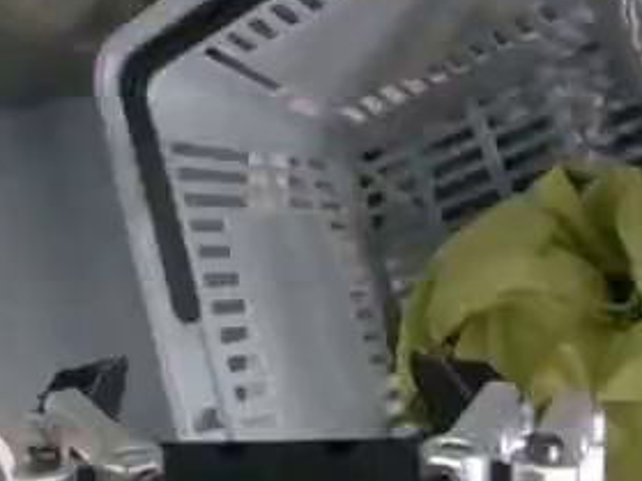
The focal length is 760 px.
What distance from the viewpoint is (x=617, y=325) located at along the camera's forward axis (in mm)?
414

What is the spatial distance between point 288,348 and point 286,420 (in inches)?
1.76

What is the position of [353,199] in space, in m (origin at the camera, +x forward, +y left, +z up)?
(0.581, -0.023, 0.032)

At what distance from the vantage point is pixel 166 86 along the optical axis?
0.445 metres

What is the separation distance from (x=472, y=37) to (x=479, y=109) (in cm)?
6.4

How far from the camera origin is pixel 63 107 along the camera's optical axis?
77.6 cm

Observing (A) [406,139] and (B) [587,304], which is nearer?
(B) [587,304]

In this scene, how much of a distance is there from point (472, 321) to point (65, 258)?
0.461 m

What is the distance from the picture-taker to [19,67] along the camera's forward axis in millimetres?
674

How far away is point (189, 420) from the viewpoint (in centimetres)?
40.0

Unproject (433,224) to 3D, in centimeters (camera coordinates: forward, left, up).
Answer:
(56.9, -8.1, 1.2)

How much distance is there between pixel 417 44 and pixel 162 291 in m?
0.229

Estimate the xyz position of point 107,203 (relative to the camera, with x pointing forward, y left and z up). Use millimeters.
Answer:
(739, 214, 37)

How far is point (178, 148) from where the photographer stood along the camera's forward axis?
0.456 m

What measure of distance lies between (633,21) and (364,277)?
24.5 centimetres

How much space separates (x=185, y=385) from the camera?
40.3 cm

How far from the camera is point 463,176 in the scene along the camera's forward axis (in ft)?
1.836

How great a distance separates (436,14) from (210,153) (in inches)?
6.41

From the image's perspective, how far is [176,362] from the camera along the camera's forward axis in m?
0.404
